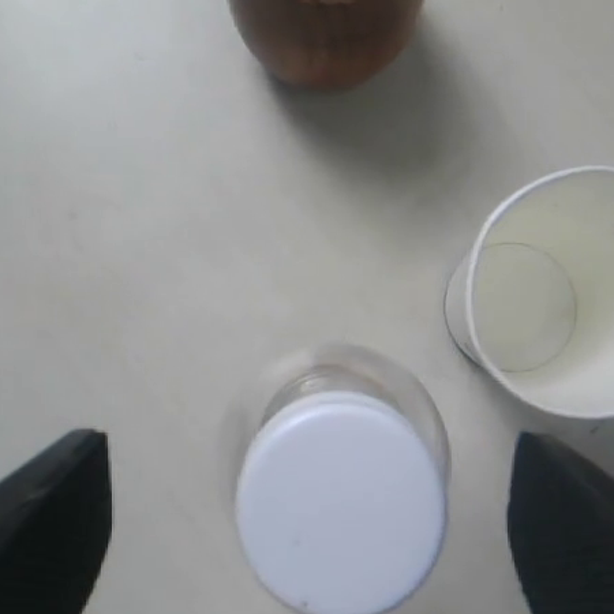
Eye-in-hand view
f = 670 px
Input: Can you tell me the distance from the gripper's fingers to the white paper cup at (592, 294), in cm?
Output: 18.4 cm
